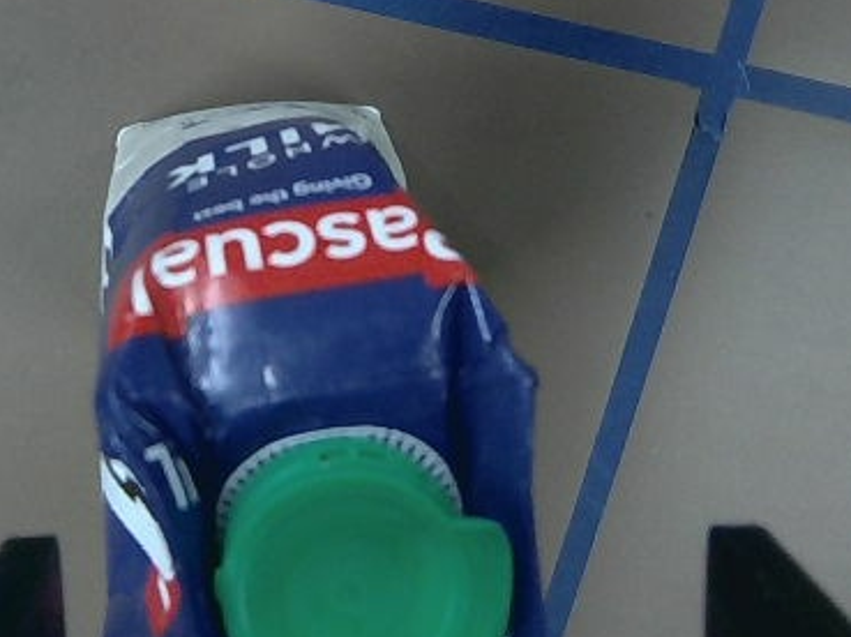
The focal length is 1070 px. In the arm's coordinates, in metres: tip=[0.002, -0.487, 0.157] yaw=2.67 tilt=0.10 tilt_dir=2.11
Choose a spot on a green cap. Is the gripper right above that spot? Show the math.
Green cap: pixel (360, 575)
Where the gripper would land: (376, 555)
Error right in the picture ≈ -0.006 m
Error up in the picture ≈ 0.015 m
Picture right, in the arm's axes = (cos(yaw), sin(yaw)) = (cos(2.67), sin(2.67)) = (-0.891, 0.454)
Picture up, in the arm's axes = (-sin(yaw), cos(yaw)) = (-0.454, -0.891)
Move = error right × picture right + error up × picture up = -0.006 × (-0.891, 0.454) + 0.015 × (-0.454, -0.891) = (-0.001, -0.016) m
New position = tip + move = (0.002, -0.487) + (-0.001, -0.016) = (0.001, -0.503) m
Length of the move = √((-0.001)² + (-0.016)²) = 0.016 m
Lined up (within 0.02 m)? 0.016 < 0.02, so yes
